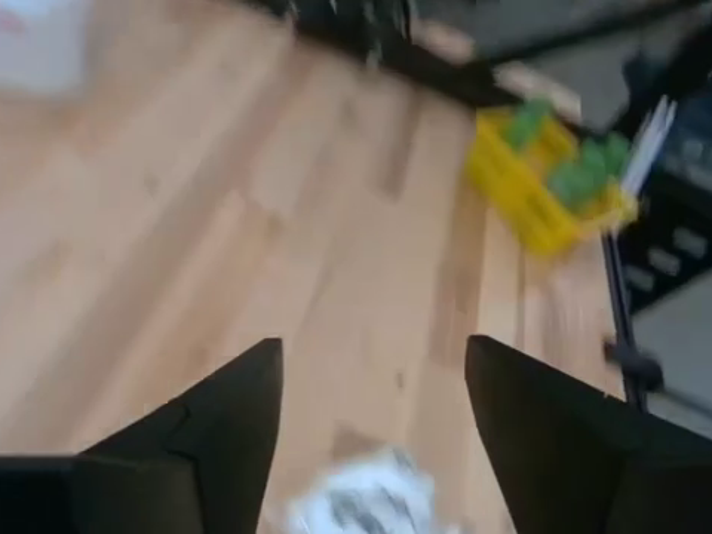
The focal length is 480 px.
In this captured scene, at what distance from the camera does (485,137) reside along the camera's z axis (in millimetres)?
505

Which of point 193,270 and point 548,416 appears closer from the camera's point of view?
point 548,416

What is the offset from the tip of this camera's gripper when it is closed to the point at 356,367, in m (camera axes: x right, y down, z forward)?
(-0.006, 0.052, 0.238)

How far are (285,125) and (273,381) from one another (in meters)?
0.428

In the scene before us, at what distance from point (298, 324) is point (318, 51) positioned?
392mm

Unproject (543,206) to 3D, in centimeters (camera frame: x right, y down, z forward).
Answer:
(18.0, -5.8, 46.8)

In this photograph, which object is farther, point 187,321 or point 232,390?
point 187,321

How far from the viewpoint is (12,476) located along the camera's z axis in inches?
1.30

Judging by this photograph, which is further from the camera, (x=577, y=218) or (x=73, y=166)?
(x=577, y=218)

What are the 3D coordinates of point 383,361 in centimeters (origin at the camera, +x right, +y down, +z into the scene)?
(2.0, 7.0, 36.0)

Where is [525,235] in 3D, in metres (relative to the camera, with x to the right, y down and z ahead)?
(0.173, -0.033, 0.498)

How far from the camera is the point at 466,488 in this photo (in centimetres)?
32.5

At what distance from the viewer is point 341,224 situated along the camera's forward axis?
42.9 cm

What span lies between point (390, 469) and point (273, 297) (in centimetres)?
14.5

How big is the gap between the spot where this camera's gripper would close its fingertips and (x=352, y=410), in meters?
0.230

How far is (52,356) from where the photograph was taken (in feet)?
0.895

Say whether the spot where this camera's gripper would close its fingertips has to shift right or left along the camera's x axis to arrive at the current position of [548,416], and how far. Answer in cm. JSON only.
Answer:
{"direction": "right", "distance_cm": 2.4}

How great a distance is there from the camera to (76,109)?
1.276 feet

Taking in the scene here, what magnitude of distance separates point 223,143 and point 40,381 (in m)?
0.252

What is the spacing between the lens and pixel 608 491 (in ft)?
0.201

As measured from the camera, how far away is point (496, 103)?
0.624 meters

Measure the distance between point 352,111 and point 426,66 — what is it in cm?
13.9

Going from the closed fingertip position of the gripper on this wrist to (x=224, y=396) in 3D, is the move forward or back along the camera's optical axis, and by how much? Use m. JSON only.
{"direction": "back", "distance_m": 0.037}

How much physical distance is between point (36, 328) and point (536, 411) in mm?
298

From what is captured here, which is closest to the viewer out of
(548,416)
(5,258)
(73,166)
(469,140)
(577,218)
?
(548,416)

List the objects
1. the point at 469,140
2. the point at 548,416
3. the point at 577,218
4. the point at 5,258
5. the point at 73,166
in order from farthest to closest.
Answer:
the point at 469,140 > the point at 577,218 > the point at 73,166 > the point at 5,258 > the point at 548,416

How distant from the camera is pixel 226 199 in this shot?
39.4 cm
